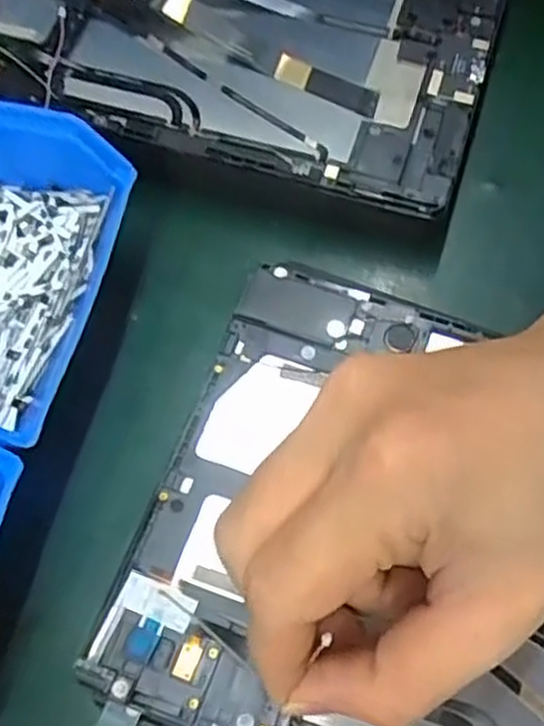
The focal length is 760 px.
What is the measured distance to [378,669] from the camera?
184mm

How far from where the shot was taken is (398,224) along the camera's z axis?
12.68 inches

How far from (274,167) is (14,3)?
0.149m

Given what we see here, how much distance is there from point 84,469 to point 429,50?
0.234m

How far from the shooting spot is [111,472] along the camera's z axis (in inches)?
12.00

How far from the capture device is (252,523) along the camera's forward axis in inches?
7.32

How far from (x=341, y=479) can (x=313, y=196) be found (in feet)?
0.614

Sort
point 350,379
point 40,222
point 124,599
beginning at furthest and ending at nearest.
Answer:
point 40,222, point 124,599, point 350,379

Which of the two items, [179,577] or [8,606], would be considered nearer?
[179,577]

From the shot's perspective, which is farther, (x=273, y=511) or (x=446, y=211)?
(x=446, y=211)

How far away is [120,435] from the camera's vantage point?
30.9cm

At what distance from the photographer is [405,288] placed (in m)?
0.325

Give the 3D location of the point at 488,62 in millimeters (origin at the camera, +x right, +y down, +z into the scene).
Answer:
(96, -132, 336)

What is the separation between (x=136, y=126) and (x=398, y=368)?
202 mm

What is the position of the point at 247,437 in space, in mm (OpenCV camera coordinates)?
(-8, 24, 248)

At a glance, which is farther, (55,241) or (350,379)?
(55,241)

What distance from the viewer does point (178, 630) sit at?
0.223 m

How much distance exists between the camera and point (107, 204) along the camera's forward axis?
1.039ft

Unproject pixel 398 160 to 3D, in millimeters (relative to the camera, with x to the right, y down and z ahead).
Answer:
(54, -85, 321)

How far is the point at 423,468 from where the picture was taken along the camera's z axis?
0.155 m

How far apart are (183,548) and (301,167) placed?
0.166 meters

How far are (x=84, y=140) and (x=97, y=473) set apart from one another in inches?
5.04

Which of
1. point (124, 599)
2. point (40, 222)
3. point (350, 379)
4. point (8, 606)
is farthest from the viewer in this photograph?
point (40, 222)
